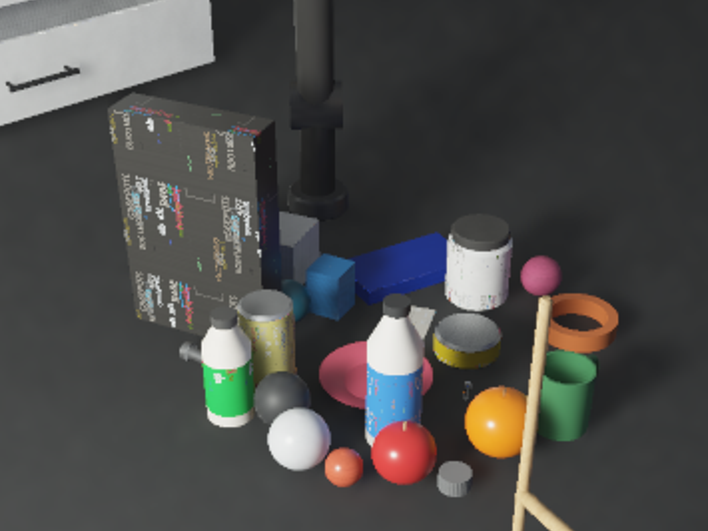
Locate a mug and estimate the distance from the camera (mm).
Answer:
(563, 400), 1252 mm

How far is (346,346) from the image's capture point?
1.417 metres

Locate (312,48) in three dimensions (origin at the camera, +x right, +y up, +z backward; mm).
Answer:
(-59, 298, -1564)

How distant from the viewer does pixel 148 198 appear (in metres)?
1.382

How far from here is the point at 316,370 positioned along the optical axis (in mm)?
1399

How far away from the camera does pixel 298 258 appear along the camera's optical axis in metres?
1.535

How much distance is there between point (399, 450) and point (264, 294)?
0.879 feet

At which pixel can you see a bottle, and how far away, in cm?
(228,370), 125.9 cm

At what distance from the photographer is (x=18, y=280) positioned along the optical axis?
1.581 meters

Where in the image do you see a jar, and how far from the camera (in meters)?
[479,262], 1.466 meters

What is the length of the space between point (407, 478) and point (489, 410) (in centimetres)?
12.0

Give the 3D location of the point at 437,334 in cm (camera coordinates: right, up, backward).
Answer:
(10.6, -8.8, -140.9)

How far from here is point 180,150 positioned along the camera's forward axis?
1.324 metres

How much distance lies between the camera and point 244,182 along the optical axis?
1.307 metres

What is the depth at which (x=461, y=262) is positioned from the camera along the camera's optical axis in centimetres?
147.7

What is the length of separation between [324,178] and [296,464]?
0.610 meters
